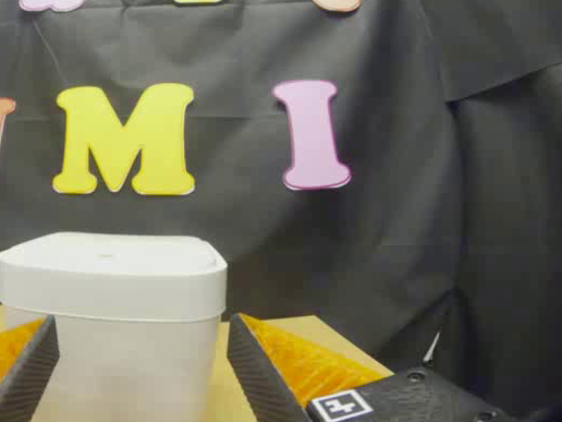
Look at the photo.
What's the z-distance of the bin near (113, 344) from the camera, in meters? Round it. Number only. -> 0.25
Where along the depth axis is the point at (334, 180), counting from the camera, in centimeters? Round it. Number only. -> 85
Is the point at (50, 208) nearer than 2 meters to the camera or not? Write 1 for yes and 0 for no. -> 1
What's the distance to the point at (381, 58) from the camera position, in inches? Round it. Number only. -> 35
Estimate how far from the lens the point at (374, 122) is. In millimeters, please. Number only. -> 890
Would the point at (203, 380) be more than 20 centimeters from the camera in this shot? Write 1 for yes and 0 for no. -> 1
